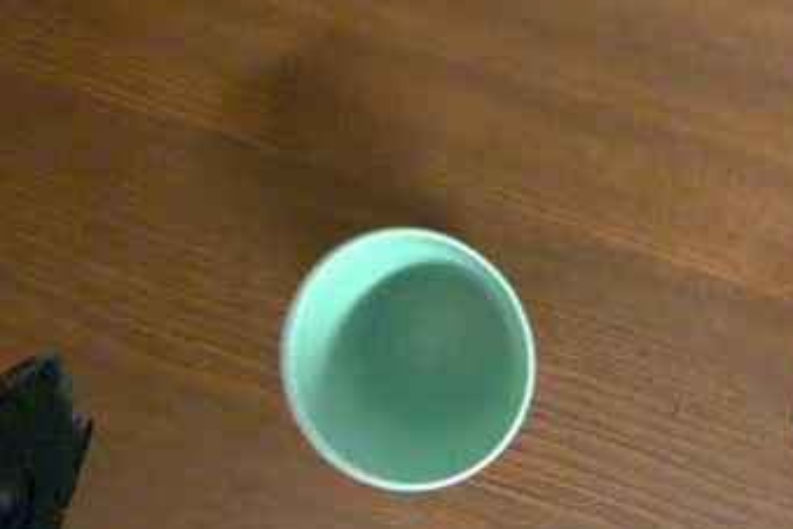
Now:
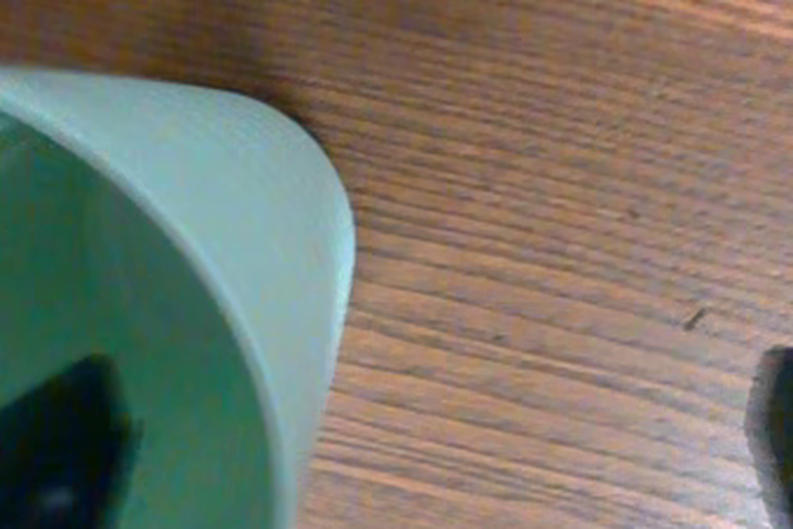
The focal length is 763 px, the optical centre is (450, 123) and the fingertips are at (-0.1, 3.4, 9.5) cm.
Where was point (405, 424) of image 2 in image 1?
[522, 461]
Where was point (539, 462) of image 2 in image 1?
[592, 488]
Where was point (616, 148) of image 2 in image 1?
[635, 321]
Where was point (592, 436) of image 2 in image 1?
[621, 475]
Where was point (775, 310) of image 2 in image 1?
[715, 411]
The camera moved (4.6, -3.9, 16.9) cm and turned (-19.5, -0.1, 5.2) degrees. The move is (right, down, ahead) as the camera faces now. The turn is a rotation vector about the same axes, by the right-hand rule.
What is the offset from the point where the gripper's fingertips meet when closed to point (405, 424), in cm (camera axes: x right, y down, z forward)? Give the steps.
Match in image 1: (522, 461)
Lens distortion: small
With the camera's turn undone = (522, 461) rotated by (19.5, 0.1, -5.2) degrees = (534, 175)
Disparity in y = 175 − 424 = -249 px
Pixels from centre = 175 − 123 = 52 px
Depth = (focal length × move down − pixels from centre × move ahead) ÷ disparity = (763 × (-3.9) − 52 × 16.9) ÷ (-249) = (-2975.7 − 878.8) ÷ (-249) = -3854.5 ÷ (-249) = 15.5 cm
Right of the camera = (x − centre x) × depth ÷ focal length = (405 − 450) × 15.5 ÷ 763 = -0.9 cm
Down from the camera = (y − centre y) × depth ÷ focal length = (424 − 123) × 15.5 ÷ 763 = 6.1 cm
Offset = (right, down, depth) − fingertips = (-0.9, 6.1, 15.5) − (-0.1, 3.4, 9.5) = (-0.8, 2.7, 6.0) cm
If I closed now, would that point be between the fingertips? no
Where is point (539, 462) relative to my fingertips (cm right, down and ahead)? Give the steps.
Match in image 1: (592, 488)
Lens distortion: small
With the camera's turn undone = (592, 488) rotated by (19.5, 0.1, -5.2) degrees = (599, 192)
Disparity in y = 192 − 462 = -270 px
Pixels from centre = 192 − 123 = 69 px
Depth = (focal length × move down − pixels from centre × move ahead) ÷ disparity = (763 × (-3.9) − 69 × 16.9) ÷ (-270) = (-2975.7 − 1166.1) ÷ (-270) = -4141.8 ÷ (-270) = 15.3 cm
Right of the camera = (x − centre x) × depth ÷ focal length = (539 − 450) × 15.3 ÷ 763 = 1.8 cm
Down from the camera = (y − centre y) × depth ÷ focal length = (462 − 123) × 15.3 ÷ 763 = 6.8 cm
Offset = (right, down, depth) − fingertips = (1.8, 6.8, 15.3) − (-0.1, 3.4, 9.5) = (1.9, 3.4, 5.8) cm
If I closed now, would that point be between the fingertips? no
